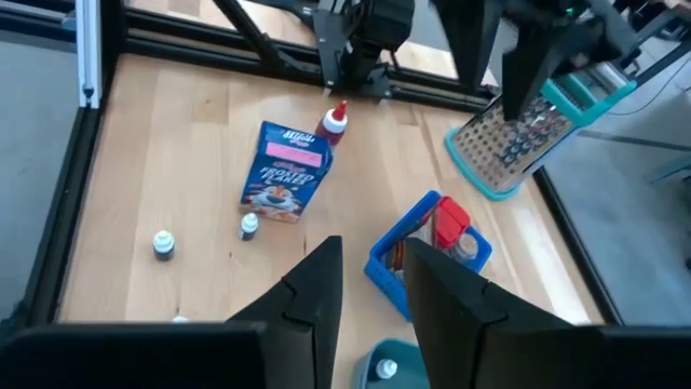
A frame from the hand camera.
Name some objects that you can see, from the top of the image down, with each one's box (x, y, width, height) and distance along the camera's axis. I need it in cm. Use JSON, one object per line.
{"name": "red-capped sauce bottle", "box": [315, 100, 33, 47], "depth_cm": 42.7}
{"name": "red plastic lid", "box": [331, 100, 17, 21], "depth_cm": 42.3}
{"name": "blue cereal box", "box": [240, 121, 93, 102], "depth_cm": 35.0}
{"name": "blue plastic basket", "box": [364, 190, 128, 131], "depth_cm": 40.5}
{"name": "red plastic lid", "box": [436, 196, 35, 53], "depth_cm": 42.8}
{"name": "small dropper bottle", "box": [240, 213, 18, 28], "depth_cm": 38.1}
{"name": "teal plastic container", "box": [352, 338, 78, 51], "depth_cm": 39.1}

